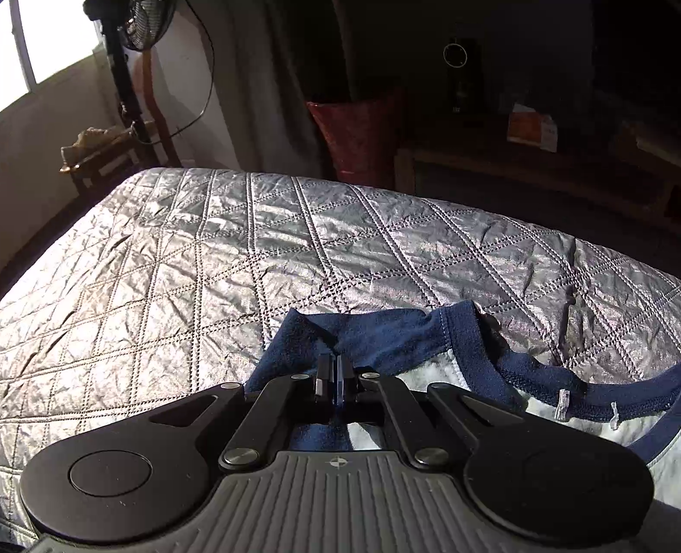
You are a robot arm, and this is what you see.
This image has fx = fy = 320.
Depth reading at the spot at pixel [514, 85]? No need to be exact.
It's 601 millimetres away.
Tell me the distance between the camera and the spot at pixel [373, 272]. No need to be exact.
It's about 214 millimetres away.
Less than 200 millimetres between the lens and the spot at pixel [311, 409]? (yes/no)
yes
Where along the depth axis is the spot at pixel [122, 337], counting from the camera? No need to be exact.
It's 211 millimetres away.
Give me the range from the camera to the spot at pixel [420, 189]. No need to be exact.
The depth is 718 millimetres.
